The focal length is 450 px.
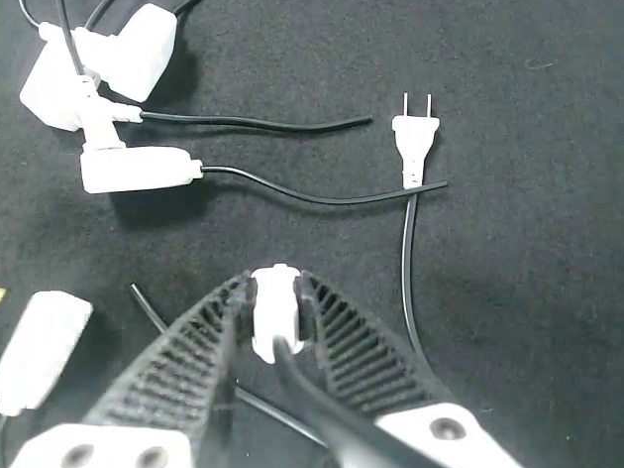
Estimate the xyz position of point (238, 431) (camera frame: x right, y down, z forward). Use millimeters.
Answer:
(-35, 93, 214)

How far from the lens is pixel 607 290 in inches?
8.76

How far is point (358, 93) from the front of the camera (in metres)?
0.256

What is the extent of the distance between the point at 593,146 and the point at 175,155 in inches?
8.63

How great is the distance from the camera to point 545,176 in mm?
239

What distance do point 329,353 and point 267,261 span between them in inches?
5.38

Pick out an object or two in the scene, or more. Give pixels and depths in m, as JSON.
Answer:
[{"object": "white plug", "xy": [274, 323], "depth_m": 0.121}, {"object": "loose plug", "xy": [414, 136], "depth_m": 0.242}]

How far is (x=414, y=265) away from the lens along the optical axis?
0.230m

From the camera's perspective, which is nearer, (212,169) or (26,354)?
(26,354)

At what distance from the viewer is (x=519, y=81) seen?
253 mm

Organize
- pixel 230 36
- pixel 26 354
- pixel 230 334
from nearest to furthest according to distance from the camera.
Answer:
pixel 230 334 < pixel 26 354 < pixel 230 36

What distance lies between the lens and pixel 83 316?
22.0 centimetres

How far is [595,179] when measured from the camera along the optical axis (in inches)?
9.33

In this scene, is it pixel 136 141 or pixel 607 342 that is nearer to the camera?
pixel 607 342

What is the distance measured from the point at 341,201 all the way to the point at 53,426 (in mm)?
180

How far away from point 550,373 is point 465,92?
0.152 m

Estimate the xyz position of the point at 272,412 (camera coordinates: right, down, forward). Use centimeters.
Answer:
(-1.8, 8.4, 21.3)

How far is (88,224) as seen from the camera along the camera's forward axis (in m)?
0.244
